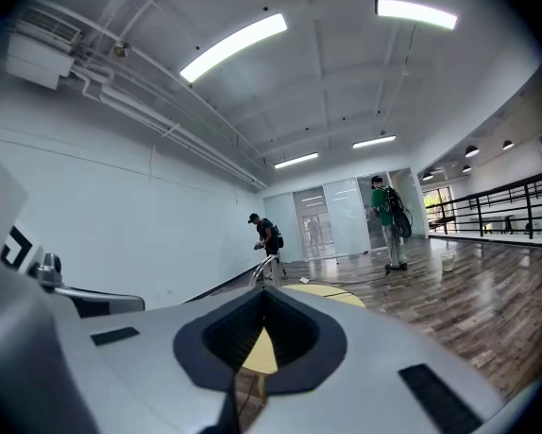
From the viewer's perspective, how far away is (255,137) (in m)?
3.948

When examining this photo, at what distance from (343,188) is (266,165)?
2.943 metres

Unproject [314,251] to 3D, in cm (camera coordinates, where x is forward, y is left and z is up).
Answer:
(472.2, -150.8, -119.2)

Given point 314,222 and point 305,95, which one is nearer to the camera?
point 305,95

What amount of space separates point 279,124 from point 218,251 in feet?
12.062

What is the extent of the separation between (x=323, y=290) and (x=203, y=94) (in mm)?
3603

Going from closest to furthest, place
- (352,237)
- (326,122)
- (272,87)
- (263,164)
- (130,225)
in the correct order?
(130,225) → (272,87) → (326,122) → (352,237) → (263,164)

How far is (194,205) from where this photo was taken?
8.889 ft

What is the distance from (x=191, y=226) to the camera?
2.525m

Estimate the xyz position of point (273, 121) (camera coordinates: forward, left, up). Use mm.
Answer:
(3383, -89, 2537)

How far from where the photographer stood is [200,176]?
3008mm

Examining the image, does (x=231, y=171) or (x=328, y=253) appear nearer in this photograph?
(x=231, y=171)

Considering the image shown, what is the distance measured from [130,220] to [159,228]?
0.469m

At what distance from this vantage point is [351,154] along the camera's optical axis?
435.8cm

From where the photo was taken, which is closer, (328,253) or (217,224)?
(217,224)

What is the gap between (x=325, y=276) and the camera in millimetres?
2830

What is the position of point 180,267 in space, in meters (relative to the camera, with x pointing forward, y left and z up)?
(2.109, 1.541, -0.868)

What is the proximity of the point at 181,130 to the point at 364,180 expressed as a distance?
16.933ft

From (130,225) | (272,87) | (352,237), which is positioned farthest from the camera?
(352,237)

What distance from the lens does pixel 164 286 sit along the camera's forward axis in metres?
1.747

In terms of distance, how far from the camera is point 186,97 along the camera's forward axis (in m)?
2.029

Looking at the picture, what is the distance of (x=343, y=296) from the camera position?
561 mm

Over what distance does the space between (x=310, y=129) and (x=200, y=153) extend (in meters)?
3.204
